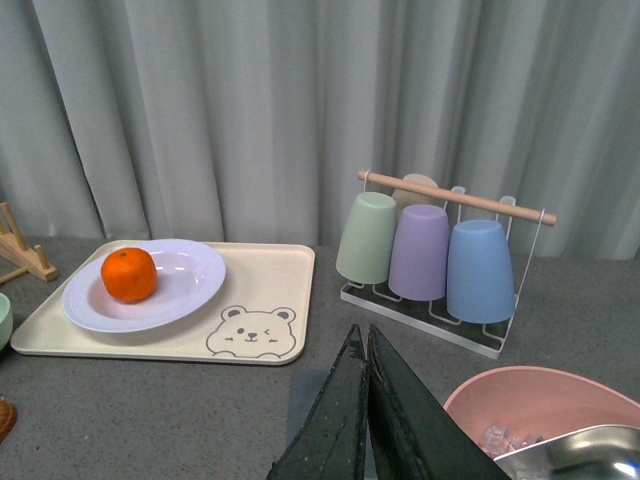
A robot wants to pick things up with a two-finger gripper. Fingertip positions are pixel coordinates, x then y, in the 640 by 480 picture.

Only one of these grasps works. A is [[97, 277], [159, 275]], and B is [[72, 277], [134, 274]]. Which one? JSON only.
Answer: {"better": "A", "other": "finger_hits_object"}

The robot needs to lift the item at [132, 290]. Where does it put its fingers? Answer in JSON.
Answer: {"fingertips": [[98, 277], [160, 272]]}

